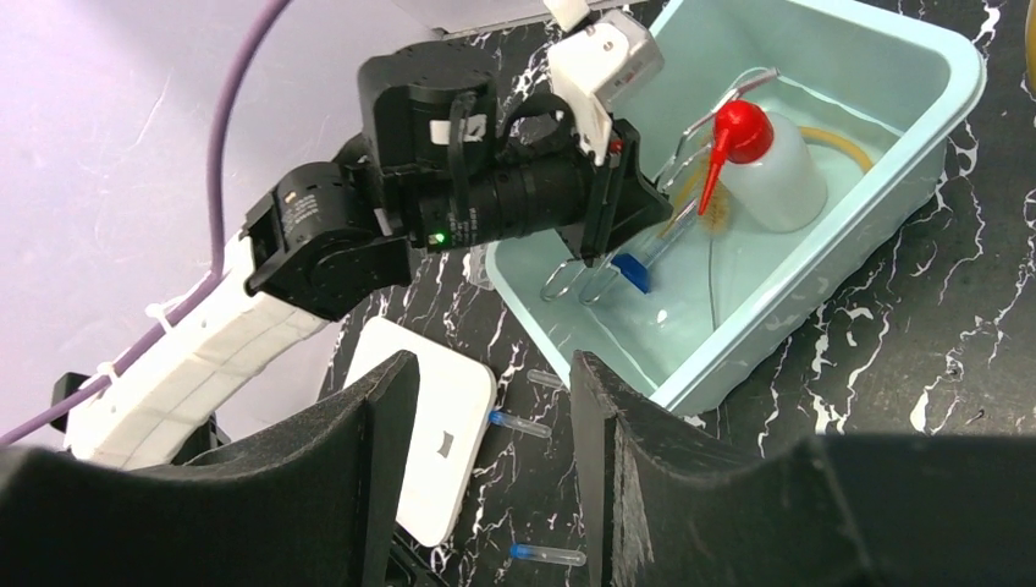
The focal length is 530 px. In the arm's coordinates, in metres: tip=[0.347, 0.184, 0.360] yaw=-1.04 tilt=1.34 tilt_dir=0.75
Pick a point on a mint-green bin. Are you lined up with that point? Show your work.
Mint-green bin: at (882, 73)
Spot straight below the gripper: (813, 448)
Gap right in the image ≈ 0.107 m
Gap up in the image ≈ 0.211 m
Image right, in the arm's axes = (cos(yaw), sin(yaw)) = (cos(-1.04), sin(-1.04)) = (0.506, -0.862)
Image up, in the arm's axes = (-sin(yaw), cos(yaw)) = (0.862, 0.506)
Move = gap right * image right + gap up * image up = 0.107 * (0.506, -0.862) + 0.211 * (0.862, 0.506) = (0.236, 0.015) m
New position = tip + move = (0.347, 0.184) + (0.236, 0.015) = (0.583, 0.199) m
Distance to move = sqrt(0.236^2 + 0.015^2) = 0.236 m
Lined up (within 0.02 m)? 0.236 >= 0.02, so no
